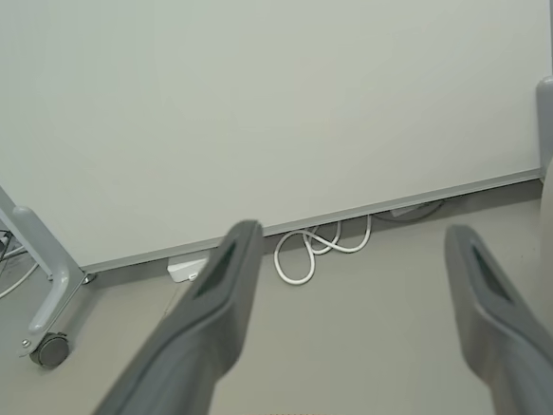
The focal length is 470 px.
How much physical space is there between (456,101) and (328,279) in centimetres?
37.5

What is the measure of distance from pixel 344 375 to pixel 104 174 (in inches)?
21.18

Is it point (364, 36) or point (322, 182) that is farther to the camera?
point (322, 182)

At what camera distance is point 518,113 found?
679 mm

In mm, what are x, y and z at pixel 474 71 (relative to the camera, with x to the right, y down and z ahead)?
(292, -203, 654)

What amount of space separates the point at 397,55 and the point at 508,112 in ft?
0.660

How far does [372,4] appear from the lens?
0.627 metres

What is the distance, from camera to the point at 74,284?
1.001 meters

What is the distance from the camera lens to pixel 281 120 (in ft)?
2.473

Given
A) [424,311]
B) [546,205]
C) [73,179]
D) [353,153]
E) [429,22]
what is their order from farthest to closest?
[73,179] > [353,153] > [424,311] > [429,22] > [546,205]

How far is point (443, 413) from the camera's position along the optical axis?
1.805ft

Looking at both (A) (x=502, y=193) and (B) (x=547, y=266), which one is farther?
(A) (x=502, y=193)

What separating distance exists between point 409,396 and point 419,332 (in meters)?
0.104

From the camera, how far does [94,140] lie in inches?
32.76

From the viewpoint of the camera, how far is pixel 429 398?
0.575 meters

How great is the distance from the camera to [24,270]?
128.2cm

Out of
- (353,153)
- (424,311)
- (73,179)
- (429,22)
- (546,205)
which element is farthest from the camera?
(73,179)

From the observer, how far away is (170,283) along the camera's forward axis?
3.274ft

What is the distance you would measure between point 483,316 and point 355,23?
0.640 meters

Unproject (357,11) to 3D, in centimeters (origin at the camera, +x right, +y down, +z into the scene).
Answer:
(11.1, -27.2, 63.6)

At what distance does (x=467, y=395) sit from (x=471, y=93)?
43.6cm

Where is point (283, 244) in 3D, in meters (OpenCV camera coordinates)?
(0.014, 0.075, 0.956)

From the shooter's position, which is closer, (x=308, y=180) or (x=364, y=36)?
(x=364, y=36)
